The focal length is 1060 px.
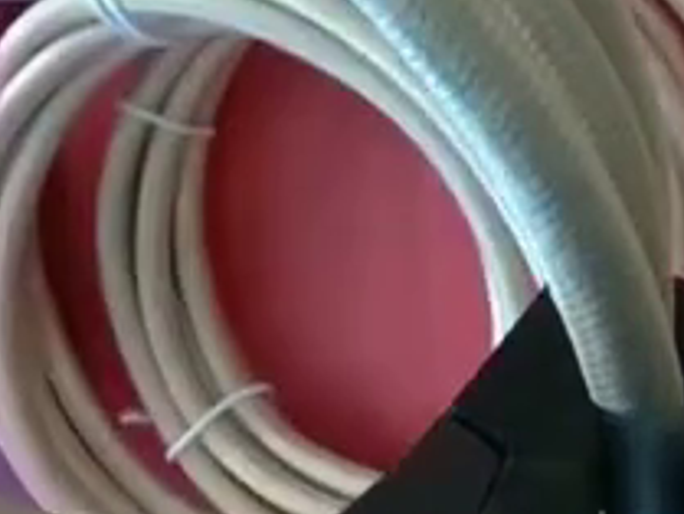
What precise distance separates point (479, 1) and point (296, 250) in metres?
0.157

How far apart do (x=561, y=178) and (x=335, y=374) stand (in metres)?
0.157

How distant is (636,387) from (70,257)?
6.89 inches

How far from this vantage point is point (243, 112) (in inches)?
8.89

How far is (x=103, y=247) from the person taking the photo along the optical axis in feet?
0.739

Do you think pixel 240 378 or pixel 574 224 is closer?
pixel 574 224

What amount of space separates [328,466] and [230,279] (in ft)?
0.150

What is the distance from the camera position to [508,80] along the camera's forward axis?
0.072 meters

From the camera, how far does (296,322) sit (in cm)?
23.0

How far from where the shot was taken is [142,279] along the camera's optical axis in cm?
22.3

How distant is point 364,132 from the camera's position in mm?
216

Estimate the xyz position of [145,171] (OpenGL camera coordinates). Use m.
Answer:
(-0.038, 0.018, -0.223)

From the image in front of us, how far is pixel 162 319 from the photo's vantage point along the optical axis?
0.732ft

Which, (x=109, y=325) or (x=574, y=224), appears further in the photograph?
(x=109, y=325)

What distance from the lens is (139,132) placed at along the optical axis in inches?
8.66

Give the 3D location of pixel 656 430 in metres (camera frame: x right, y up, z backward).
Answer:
(0.024, -0.013, -0.078)

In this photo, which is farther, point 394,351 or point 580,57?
point 394,351
